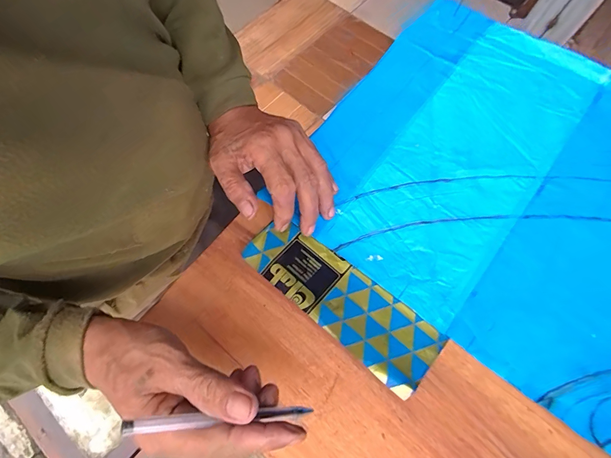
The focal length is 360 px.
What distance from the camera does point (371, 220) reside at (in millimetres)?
400

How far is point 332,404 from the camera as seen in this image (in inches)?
13.04

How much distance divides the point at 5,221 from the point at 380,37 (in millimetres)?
1898

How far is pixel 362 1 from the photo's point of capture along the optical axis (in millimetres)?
1818

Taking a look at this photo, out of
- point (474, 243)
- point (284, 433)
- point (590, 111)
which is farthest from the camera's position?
point (590, 111)

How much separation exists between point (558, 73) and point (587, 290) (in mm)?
279

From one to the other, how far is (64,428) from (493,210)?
1.421 meters

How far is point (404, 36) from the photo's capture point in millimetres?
502

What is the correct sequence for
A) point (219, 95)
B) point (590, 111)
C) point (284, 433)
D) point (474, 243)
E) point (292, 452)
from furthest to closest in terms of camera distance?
point (590, 111), point (474, 243), point (219, 95), point (292, 452), point (284, 433)

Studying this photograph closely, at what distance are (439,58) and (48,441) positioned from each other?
1.536 meters

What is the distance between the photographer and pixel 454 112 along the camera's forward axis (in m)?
0.459

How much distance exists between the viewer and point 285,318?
356mm

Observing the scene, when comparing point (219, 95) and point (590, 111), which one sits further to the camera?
point (590, 111)

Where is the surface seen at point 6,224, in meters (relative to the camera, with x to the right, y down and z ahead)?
(-0.186, -0.003, 0.206)

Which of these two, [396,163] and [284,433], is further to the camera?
[396,163]

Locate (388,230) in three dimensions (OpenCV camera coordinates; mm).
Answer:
(86, 2, 398)

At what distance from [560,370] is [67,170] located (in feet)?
1.433

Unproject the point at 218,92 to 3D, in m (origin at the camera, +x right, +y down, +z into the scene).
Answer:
(-0.089, -0.138, 0.357)

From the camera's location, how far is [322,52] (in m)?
1.695

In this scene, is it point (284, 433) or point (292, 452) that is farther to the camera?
point (292, 452)

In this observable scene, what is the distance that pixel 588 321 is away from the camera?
371 millimetres

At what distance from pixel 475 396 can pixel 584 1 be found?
875 millimetres

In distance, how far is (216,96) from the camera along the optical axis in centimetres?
35.7
